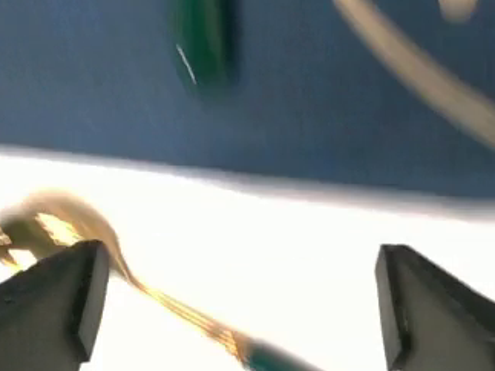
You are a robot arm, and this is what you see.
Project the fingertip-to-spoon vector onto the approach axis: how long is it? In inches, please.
approx. 1.7 in

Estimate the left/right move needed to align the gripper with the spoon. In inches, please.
2.7 in left

